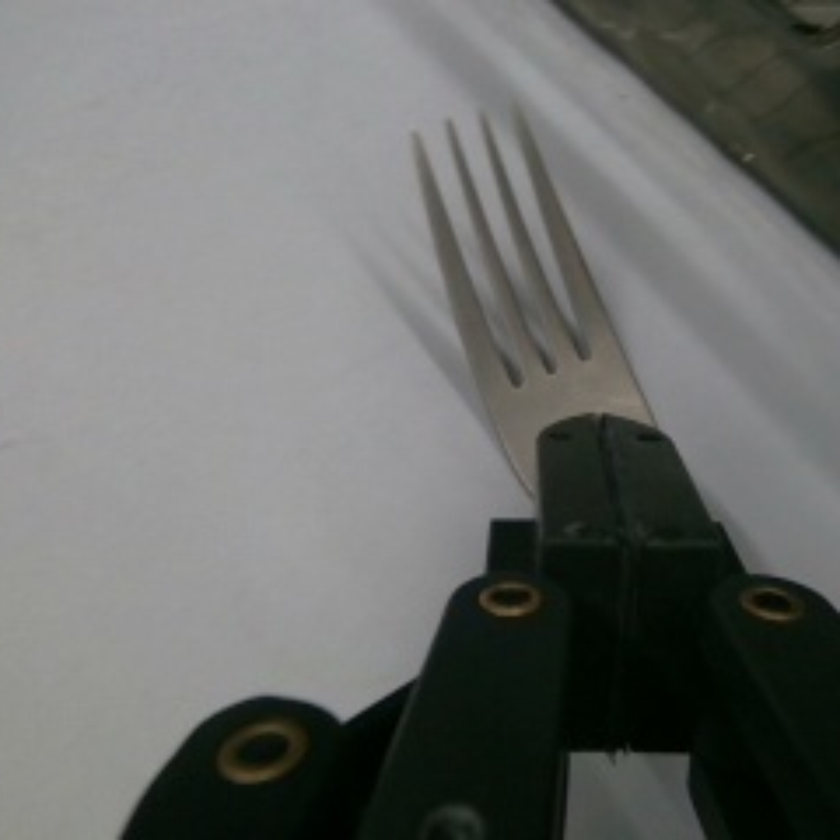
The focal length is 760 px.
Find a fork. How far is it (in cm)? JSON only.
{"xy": [551, 369], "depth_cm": 11.2}
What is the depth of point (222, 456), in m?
0.116
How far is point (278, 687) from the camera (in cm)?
10.1
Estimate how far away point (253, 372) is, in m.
0.122
